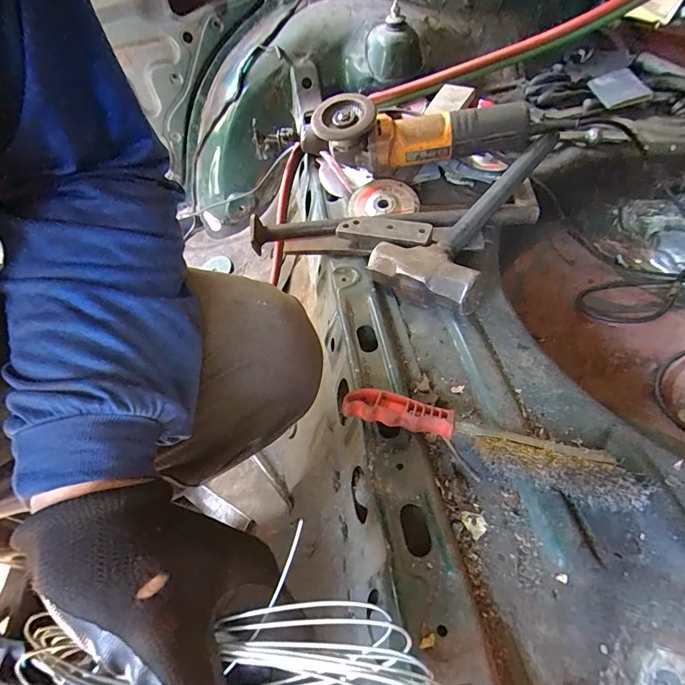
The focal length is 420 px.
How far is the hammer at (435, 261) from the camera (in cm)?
52.3
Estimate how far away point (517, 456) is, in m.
0.323
